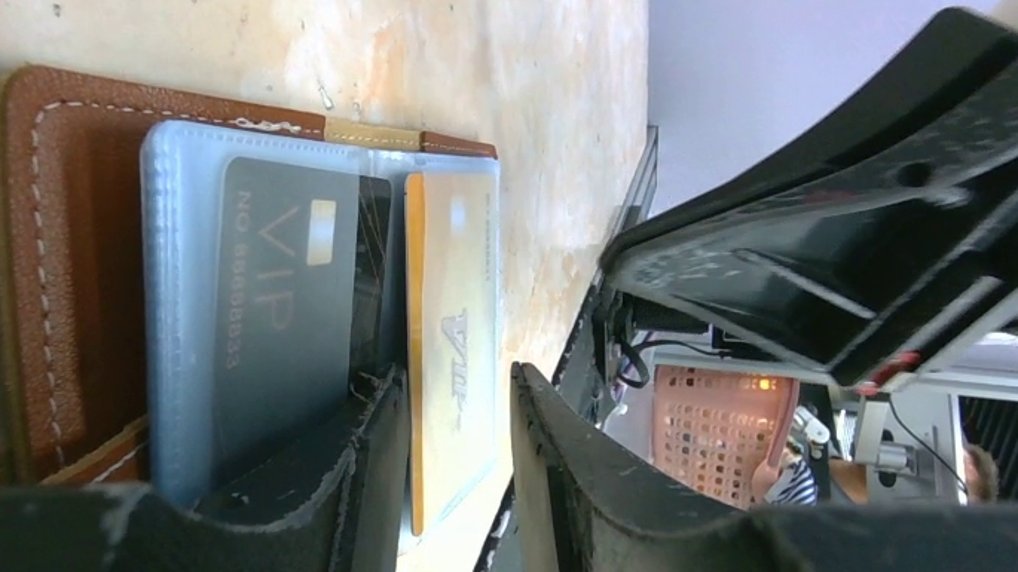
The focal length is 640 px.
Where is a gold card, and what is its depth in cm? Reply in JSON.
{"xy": [449, 210], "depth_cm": 15.1}
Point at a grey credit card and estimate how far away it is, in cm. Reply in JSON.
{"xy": [305, 220], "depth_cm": 9.9}
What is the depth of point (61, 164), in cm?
6.9
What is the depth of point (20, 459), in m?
0.070
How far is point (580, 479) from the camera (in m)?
0.080
